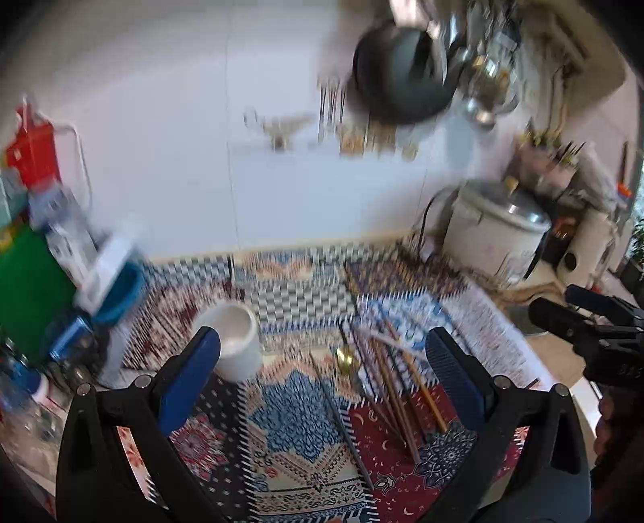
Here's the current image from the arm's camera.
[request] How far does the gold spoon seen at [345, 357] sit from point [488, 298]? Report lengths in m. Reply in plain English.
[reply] ~0.351 metres
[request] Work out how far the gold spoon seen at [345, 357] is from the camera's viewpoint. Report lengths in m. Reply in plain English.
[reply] 0.367 metres from the camera.
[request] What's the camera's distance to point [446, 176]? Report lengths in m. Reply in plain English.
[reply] About 0.551 metres.
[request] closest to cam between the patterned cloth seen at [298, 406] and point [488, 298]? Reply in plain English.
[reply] The closer one is the patterned cloth seen at [298, 406].
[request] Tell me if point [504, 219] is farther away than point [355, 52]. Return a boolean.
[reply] true
